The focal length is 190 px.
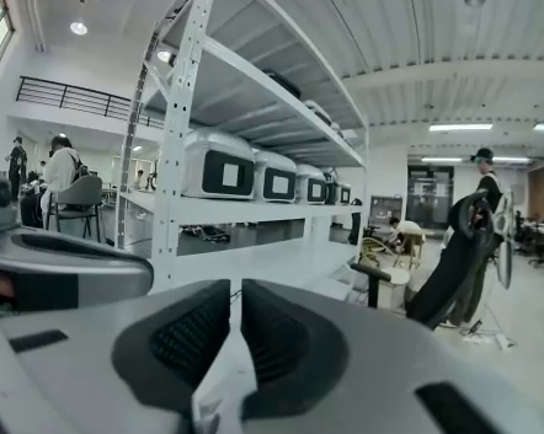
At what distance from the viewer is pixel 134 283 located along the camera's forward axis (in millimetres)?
84

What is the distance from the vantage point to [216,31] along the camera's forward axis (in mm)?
599

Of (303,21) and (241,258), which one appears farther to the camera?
(303,21)

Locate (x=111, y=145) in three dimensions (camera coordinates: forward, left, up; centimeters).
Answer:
(420.8, 502.3, 211.6)

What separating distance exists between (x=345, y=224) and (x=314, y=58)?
16.809 feet

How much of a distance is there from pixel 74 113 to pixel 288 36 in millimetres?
6296

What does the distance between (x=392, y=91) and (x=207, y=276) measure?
3637mm

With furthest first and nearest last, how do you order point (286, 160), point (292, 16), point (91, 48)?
point (91, 48) → point (292, 16) → point (286, 160)

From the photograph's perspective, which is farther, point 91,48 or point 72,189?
point 91,48

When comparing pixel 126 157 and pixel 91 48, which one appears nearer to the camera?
pixel 126 157

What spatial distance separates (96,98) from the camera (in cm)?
318.2

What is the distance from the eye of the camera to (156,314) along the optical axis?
60 millimetres

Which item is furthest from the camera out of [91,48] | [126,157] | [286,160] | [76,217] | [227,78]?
[91,48]

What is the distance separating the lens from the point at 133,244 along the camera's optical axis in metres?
2.021

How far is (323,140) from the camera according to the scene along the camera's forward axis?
1.096 metres

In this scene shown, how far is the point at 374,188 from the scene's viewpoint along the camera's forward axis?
4904 millimetres

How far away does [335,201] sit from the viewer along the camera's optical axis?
1.613 metres

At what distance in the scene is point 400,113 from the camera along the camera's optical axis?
3142 mm

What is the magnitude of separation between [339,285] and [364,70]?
285.0 centimetres

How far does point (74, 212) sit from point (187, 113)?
1.787 meters

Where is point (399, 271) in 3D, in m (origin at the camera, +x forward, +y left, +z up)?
(1.615, -1.185, -0.526)

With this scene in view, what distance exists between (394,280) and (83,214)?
2802 millimetres

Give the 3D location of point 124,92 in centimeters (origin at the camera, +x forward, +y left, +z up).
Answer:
(352.5, 416.4, 349.8)
